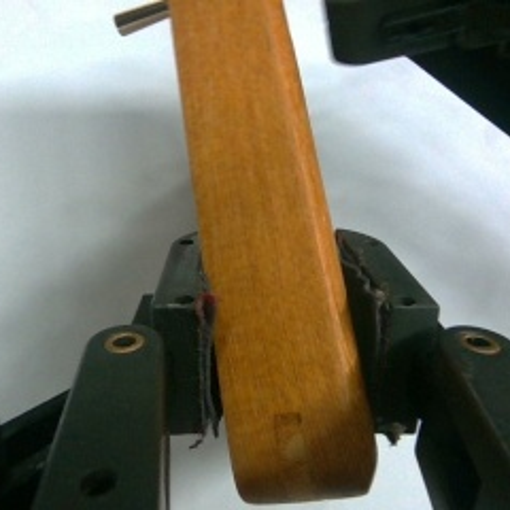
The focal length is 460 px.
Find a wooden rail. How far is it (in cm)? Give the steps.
Position in the image: (260, 192)
Opposite edges: (203, 257), (333, 237)
Span in the image = √((333 - 203)² + (257 - 237)²) = 132 px
Real span ≈ 2.4 cm
Depth = focal length · real span / span in the image = 460 · 2.4 / 132 = 8.4 cm
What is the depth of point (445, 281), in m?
0.252
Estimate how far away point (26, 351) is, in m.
0.154
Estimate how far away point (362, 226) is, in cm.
25.5
